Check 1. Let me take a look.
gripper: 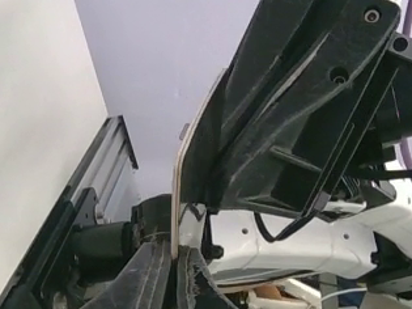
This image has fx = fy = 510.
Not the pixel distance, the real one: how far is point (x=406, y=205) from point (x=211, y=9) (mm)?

Roughly 416 mm.

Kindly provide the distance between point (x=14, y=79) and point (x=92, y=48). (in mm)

Roughly 281 mm.

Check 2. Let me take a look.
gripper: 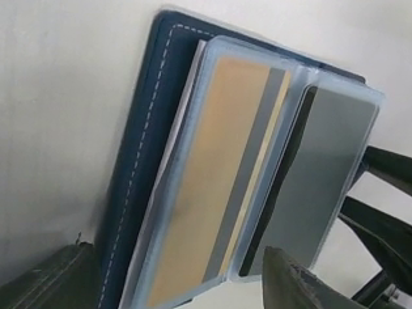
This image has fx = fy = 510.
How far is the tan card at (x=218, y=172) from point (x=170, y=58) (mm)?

Roughly 50 mm.

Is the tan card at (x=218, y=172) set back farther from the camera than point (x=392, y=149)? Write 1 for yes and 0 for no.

0

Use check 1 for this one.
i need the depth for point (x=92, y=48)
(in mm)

Roughly 747 mm.

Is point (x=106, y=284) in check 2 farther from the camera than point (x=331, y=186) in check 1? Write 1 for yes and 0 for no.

0

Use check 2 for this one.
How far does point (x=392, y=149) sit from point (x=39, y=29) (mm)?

Roughly 322 mm.

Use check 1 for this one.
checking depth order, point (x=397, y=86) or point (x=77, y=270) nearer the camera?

Point (x=397, y=86).

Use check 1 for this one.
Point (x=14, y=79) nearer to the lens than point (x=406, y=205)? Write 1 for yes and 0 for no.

0

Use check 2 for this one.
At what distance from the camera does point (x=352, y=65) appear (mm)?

Roughly 255 mm.

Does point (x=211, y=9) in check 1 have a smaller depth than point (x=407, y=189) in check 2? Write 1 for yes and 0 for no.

0

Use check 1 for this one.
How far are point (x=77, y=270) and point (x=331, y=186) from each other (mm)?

Roughly 348 mm.

